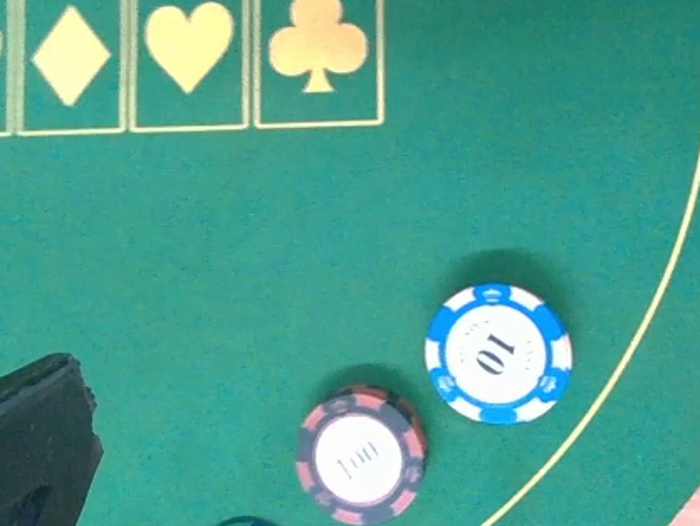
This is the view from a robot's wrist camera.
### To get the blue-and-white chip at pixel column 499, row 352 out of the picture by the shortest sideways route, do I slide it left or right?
Right

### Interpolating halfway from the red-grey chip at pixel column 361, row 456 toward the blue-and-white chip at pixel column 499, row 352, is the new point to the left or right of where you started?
Right

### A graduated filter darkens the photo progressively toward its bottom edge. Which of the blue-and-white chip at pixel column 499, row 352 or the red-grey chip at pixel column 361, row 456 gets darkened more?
The red-grey chip

